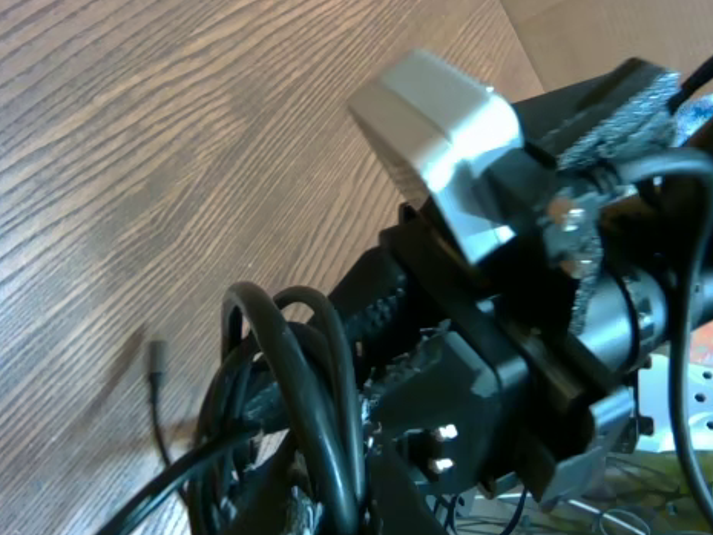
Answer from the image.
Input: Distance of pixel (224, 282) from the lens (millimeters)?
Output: The range from the camera to pixel (224, 282) is 338 mm.
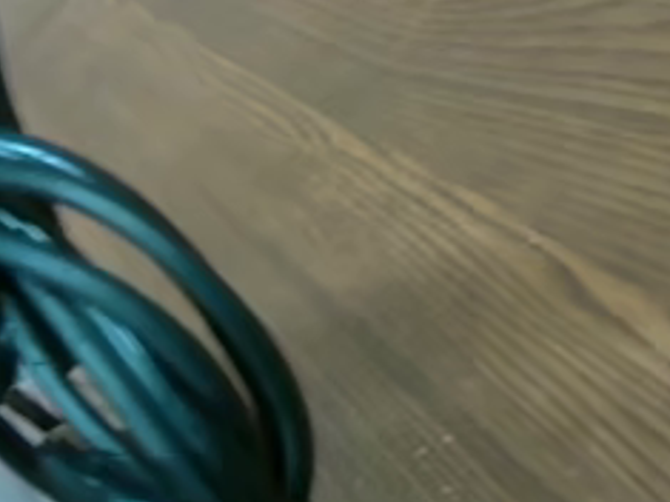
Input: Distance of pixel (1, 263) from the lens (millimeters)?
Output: The range from the camera to pixel (1, 263) is 114 mm.
